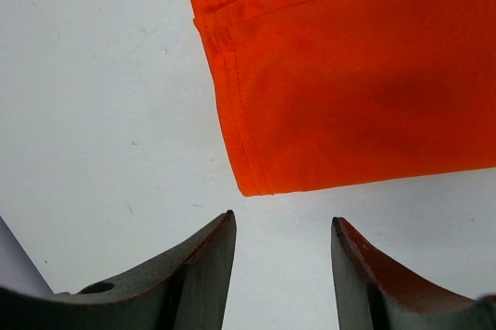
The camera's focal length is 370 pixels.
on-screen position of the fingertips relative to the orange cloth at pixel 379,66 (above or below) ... below
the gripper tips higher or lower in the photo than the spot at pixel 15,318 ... higher
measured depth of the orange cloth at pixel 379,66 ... 18.1 cm
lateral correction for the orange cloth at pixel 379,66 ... right
